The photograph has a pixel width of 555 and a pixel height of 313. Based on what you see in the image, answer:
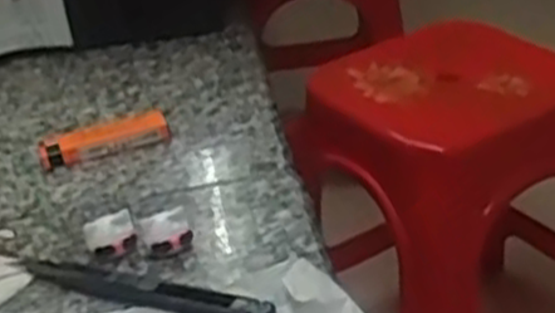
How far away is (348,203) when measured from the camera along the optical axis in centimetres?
164.8

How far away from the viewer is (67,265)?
51.3 cm

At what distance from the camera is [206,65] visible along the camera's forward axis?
30.10 inches

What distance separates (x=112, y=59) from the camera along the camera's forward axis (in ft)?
2.60

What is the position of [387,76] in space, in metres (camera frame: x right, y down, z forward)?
(0.146, -0.107, 1.305)

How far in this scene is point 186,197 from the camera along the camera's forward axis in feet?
1.88

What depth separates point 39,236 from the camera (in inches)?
21.36

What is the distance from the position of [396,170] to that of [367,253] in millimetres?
532

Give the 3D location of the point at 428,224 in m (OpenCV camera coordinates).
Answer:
(0.175, 0.078, 1.126)

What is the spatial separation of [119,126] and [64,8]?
0.19 m

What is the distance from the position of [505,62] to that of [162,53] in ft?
2.00

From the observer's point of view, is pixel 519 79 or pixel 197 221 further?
pixel 519 79

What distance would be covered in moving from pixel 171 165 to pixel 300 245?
141 millimetres

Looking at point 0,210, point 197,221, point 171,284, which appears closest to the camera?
point 171,284

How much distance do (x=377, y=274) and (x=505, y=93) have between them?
599mm

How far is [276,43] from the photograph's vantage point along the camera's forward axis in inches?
83.95

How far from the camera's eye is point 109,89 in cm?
74.0

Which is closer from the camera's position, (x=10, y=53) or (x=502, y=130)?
(x=10, y=53)

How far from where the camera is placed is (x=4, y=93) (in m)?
0.74

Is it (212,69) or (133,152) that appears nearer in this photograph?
(133,152)

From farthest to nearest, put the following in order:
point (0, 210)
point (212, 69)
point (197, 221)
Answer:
point (212, 69), point (0, 210), point (197, 221)

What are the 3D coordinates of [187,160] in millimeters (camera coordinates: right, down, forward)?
(-56, 2, 624)

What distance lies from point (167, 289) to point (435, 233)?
0.69m
